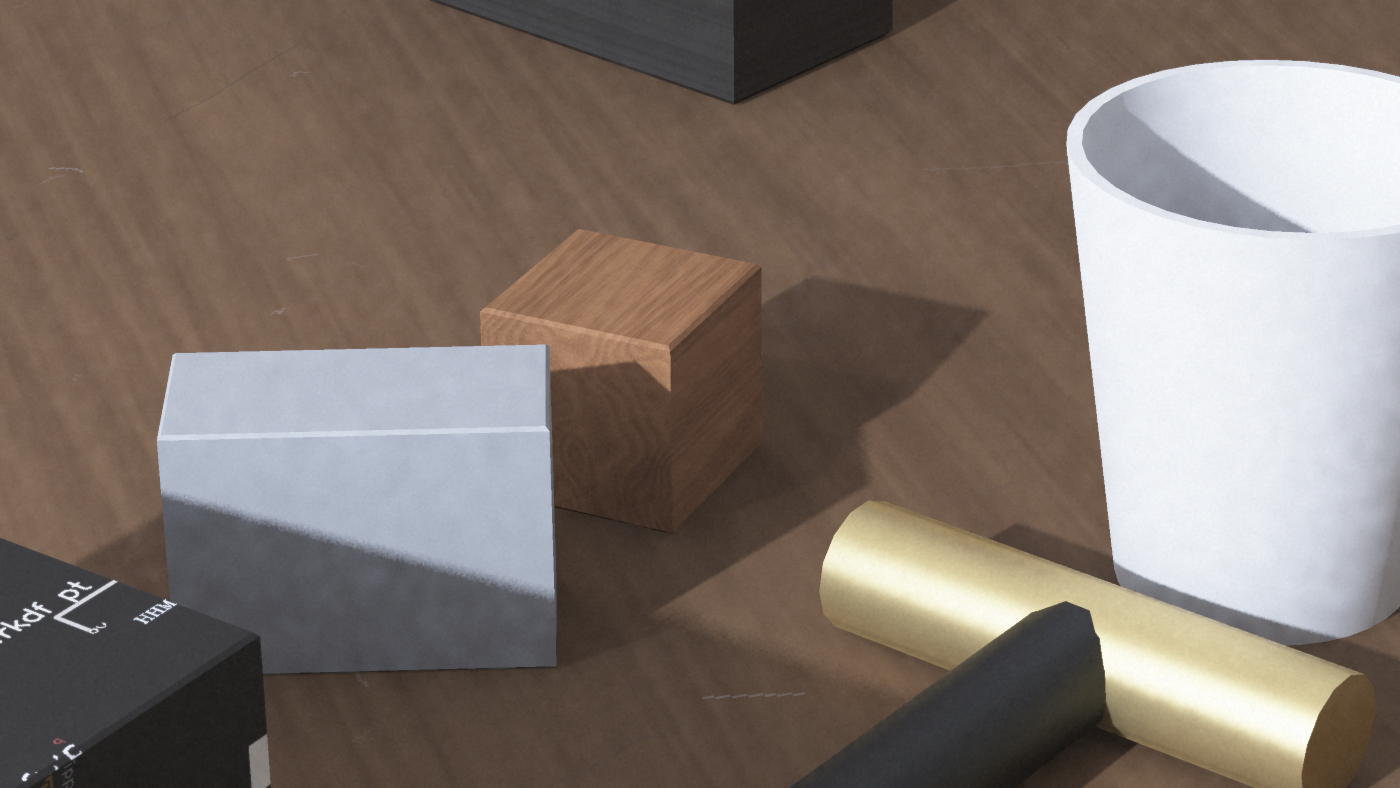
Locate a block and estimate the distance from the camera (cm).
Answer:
(641,371), 82.3 cm

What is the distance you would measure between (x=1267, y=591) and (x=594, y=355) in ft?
0.483

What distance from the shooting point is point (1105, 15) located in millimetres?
1093

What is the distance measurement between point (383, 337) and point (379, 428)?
0.158 meters

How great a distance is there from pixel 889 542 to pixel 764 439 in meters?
0.096

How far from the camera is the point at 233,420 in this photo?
77.0cm

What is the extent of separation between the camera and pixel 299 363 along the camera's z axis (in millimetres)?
791

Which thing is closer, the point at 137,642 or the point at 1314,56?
the point at 137,642

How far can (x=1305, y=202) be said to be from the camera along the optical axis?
0.823m

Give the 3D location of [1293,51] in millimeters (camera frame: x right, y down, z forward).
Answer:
(159, -92, 1069)

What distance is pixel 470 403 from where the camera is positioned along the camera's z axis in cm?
77.5

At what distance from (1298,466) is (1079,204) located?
6.6cm

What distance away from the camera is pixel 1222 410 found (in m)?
0.767

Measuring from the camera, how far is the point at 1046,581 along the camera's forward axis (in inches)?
30.21

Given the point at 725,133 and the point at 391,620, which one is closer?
the point at 391,620

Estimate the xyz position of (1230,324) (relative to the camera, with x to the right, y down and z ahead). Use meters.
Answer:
(0.100, -0.013, 0.755)

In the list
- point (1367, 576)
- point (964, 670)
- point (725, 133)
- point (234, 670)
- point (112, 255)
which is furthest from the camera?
point (725, 133)

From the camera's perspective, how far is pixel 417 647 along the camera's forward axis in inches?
31.00
